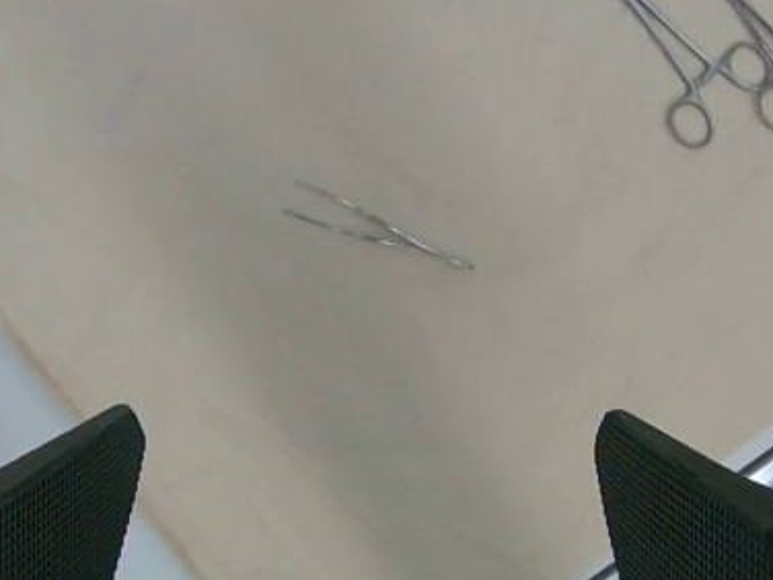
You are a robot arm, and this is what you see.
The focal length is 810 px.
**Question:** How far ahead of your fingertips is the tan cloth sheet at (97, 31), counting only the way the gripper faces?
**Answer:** 0.30 metres

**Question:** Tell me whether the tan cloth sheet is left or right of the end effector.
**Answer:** left

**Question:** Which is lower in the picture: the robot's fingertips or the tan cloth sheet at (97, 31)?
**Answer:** the robot's fingertips

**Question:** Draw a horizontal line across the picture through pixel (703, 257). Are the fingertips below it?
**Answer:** yes

